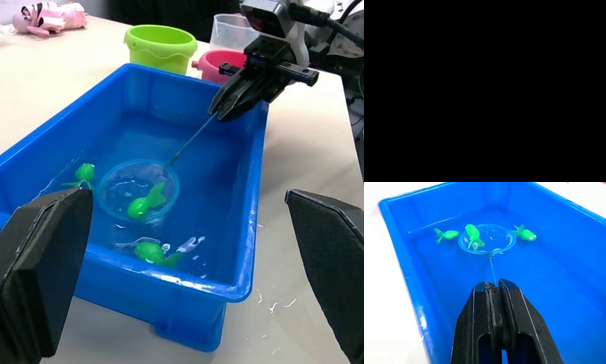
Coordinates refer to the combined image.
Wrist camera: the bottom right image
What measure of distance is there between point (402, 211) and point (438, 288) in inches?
4.90

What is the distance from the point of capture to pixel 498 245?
0.19 meters

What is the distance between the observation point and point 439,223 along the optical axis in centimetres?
24.3

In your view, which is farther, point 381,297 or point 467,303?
point 381,297

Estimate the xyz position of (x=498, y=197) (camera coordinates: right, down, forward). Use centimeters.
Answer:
(2.4, -13.0, 25.7)

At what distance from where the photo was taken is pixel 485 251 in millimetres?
176

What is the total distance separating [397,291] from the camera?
190 mm

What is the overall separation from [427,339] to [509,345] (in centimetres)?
5.6

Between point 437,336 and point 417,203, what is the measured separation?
19.2 cm

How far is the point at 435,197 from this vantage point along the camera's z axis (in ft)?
0.71

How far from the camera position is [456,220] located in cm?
25.1

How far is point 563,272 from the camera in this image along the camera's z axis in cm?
18.7

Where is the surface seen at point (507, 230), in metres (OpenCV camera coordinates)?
(0.029, -0.053, 0.190)

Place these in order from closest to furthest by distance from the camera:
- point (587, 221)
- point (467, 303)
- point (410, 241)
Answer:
point (467, 303)
point (587, 221)
point (410, 241)

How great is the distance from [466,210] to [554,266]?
0.551ft

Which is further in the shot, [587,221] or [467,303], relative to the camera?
[587,221]

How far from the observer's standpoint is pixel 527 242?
0.22 meters
